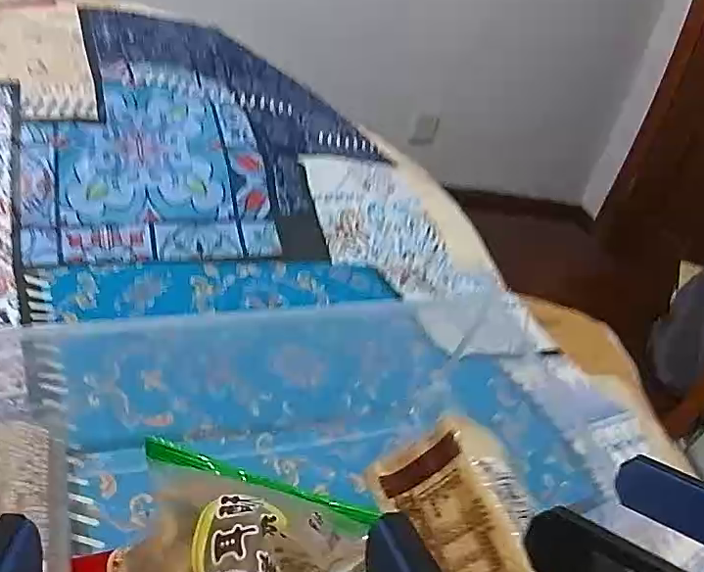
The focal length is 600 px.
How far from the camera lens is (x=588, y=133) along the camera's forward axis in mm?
1999

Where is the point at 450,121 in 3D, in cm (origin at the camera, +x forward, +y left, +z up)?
(173.6, -30.7, 48.5)

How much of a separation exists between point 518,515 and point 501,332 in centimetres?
23.0

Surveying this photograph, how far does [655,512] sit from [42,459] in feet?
0.69

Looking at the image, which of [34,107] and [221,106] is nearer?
[34,107]

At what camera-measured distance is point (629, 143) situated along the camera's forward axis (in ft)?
6.49

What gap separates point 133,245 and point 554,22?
1.65 meters

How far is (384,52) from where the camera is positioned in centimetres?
149.3

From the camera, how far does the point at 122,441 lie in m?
0.24

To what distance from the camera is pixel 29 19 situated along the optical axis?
1.471ft

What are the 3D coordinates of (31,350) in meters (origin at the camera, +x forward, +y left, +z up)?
(0.181, 0.107, -0.020)

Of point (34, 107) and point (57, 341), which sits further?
point (34, 107)

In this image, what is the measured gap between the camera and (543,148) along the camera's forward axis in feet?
6.42

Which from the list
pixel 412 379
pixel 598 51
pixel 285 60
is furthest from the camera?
pixel 598 51

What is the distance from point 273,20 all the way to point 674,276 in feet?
4.80

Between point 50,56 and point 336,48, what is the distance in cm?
110.3

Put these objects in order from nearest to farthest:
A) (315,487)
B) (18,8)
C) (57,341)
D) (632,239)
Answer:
(57,341)
(315,487)
(18,8)
(632,239)

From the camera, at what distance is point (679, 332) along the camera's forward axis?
1.52m

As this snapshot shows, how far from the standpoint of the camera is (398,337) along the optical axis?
0.27m

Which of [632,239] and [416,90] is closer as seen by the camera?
[416,90]

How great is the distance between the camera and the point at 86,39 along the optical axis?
1.520 ft

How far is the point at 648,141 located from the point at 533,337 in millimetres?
1839

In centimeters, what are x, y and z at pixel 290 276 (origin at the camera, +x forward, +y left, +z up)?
(36.7, 3.7, 0.6)
